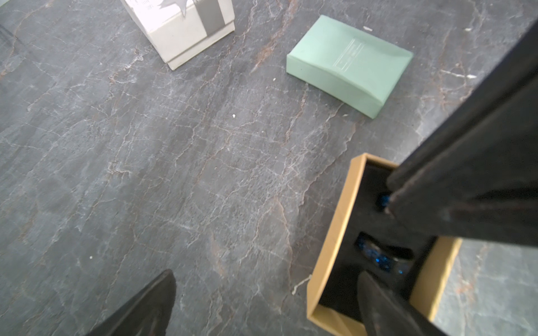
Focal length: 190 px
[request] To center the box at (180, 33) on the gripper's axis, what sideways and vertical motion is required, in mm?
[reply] 73 millimeters to the left / 112 millimeters up
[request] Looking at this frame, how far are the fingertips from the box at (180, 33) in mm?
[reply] 183 millimeters
